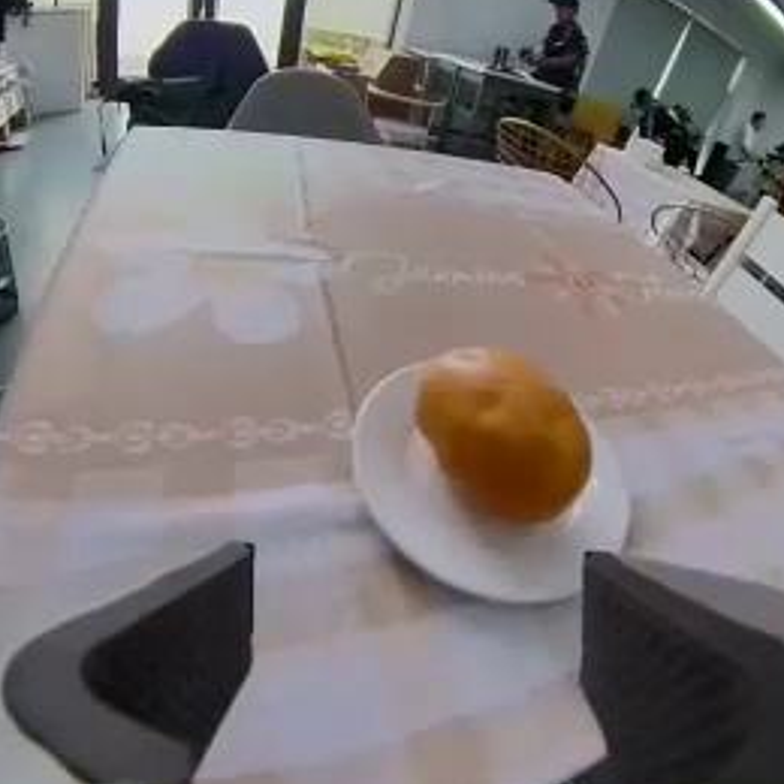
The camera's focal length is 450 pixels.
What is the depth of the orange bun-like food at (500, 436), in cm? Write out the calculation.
Actual size ~ 6.4 cm
Endpoints: (445, 471), (565, 395)
Size in pixels = sqrt((565 - 445)**2 + (471 - 395)**2) = 142 px
Depth = focal length * actual size / size in pixels = 450 * 6.4 / 142 = 20.3 cm
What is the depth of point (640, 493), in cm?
24.7
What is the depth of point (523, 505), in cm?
18.4
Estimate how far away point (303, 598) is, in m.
0.161
